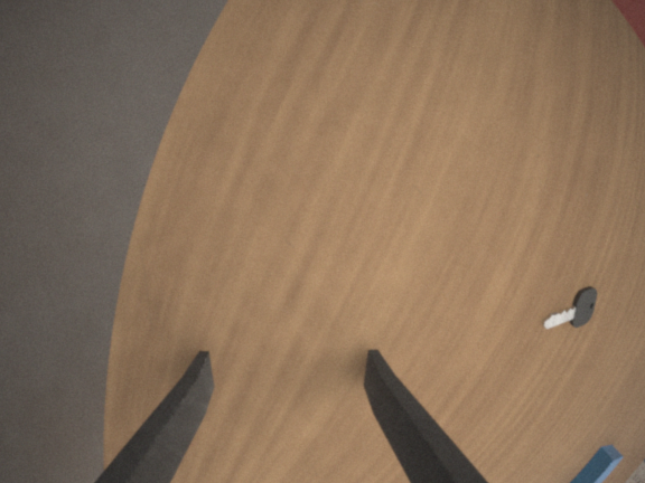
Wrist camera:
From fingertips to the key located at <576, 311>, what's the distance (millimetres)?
Roughly 163 millimeters.
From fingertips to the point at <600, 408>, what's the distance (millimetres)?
Roughly 305 millimeters.
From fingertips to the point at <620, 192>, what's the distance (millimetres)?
Roughly 220 millimeters.
